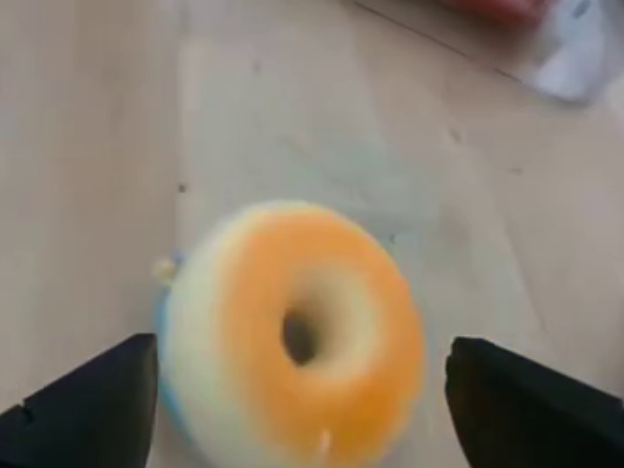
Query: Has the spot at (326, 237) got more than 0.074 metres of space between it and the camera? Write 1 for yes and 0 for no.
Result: 1
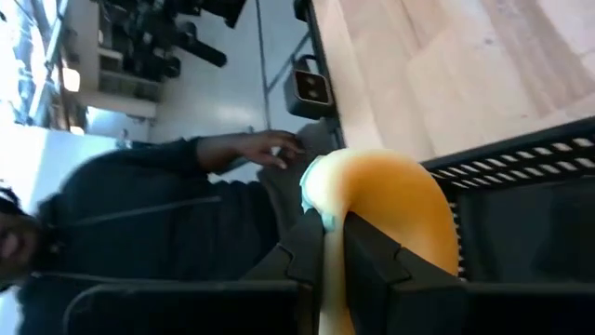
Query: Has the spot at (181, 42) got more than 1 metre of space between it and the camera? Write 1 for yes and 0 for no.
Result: 0
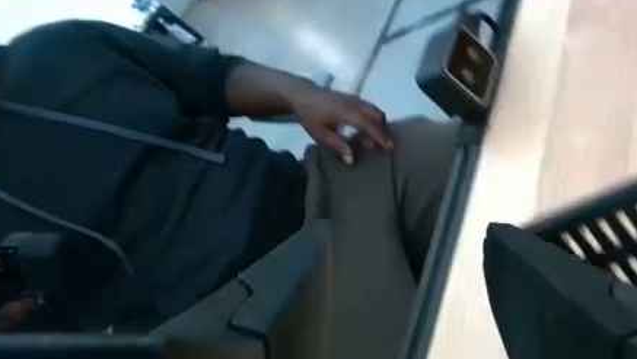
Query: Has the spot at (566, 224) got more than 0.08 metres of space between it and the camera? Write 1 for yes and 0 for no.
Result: 1
